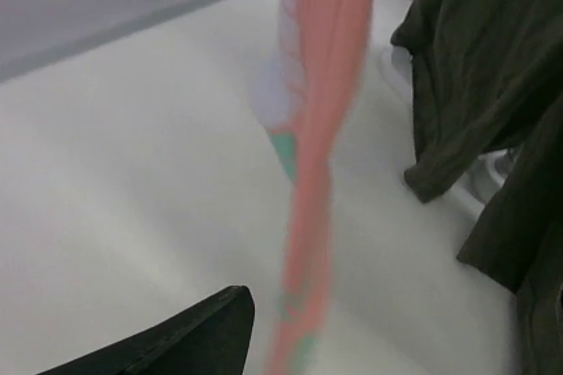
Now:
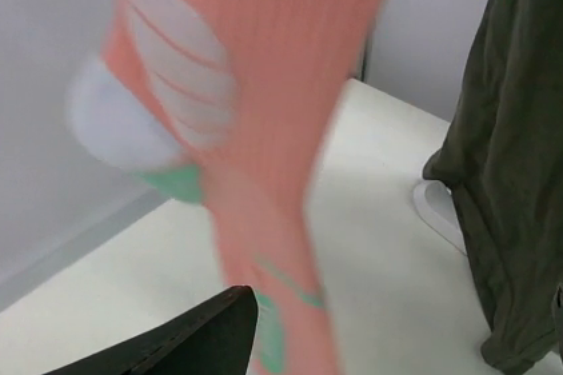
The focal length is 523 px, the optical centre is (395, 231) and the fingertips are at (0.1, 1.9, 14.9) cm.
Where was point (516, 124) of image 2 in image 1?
out of view
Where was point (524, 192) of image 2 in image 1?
[457, 52]
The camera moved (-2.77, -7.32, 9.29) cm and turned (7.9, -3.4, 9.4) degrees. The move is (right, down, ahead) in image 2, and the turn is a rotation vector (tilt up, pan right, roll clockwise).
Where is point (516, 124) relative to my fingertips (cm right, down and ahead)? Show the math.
Match in image 1: out of view, so can't triangulate
Estimated depth ≈ 35.0 cm
Right of the camera = (x − centre x) × depth ÷ focal length = (516 − 395) × 35.0 ÷ 523 = 8.1 cm
Down from the camera = (y − centre y) × depth ÷ focal length = (124 − 231) × 35.0 ÷ 523 = -7.2 cm
Offset = (right, down, depth) − fingertips = (8.1, -7.2, 35.0) − (0.1, 1.9, 14.9) = (8.0, -9.1, 20.1) cm
Would the fingertips close on that exact spot? no
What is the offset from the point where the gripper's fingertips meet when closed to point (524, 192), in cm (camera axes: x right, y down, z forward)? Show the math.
Match in image 1: (457, 52)
Lens distortion: small
Without the rotation = (457, 52) rotated by (-7.9, 3.4, -9.4) degrees = (462, 118)
Shift in y = 118 − 192 = -74 px
Pixels from centre = 118 − 231 = -113 px
Depth = (focal length × move down − pixels from centre × move ahead) ÷ shift = (523 × (-7.32) − (-113) × 9.29) ÷ (-74) = (-3828.36 − (-1049.77)) ÷ (-74) = -2778.59 ÷ (-74) = 37.5 cm
Right of the camera = (x − centre x) × depth ÷ focal length = (524 − 395) × 37.5 ÷ 523 = 9.2 cm
Down from the camera = (y − centre y) × depth ÷ focal length = (192 − 231) × 37.5 ÷ 523 = -2.8 cm
Offset = (right, down, depth) − fingertips = (9.2, -2.8, 37.5) − (0.1, 1.9, 14.9) = (9.1, -4.7, 22.6) cm
Would the fingertips close on that exact spot? no
